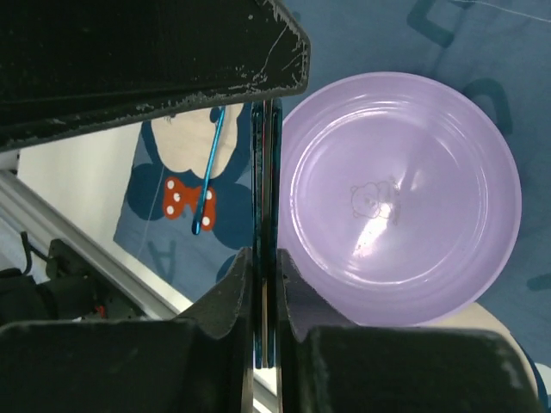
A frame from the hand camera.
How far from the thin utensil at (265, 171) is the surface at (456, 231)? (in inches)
8.1 in
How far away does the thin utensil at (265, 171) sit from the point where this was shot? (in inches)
4.1 in
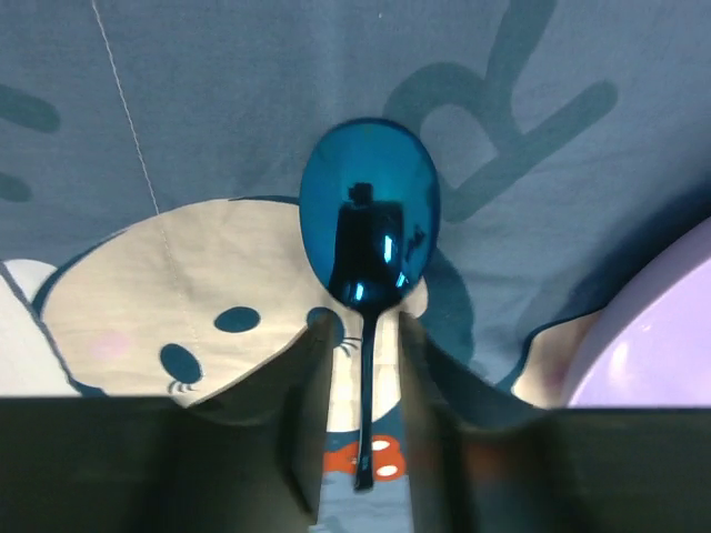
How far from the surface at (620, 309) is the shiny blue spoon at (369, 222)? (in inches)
3.5 in
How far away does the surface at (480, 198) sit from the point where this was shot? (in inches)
5.1 in
